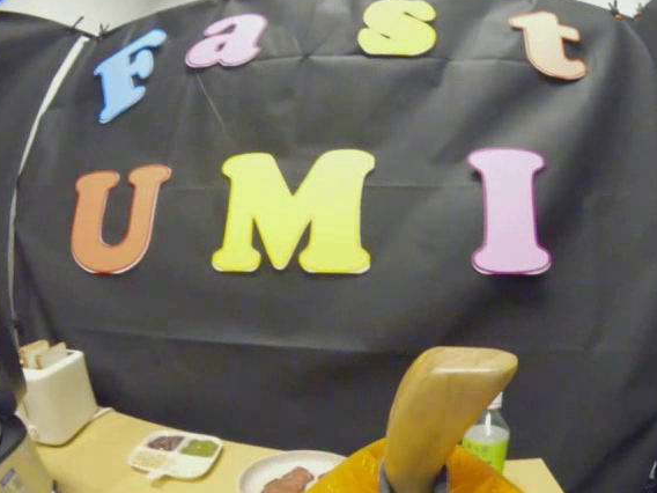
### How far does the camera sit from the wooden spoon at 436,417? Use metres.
0.084 m

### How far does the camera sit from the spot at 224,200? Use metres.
0.811 m

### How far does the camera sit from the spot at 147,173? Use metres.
0.841 m

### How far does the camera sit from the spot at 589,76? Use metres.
0.647 m

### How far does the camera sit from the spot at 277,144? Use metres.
0.810 m

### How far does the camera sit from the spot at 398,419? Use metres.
0.090 m

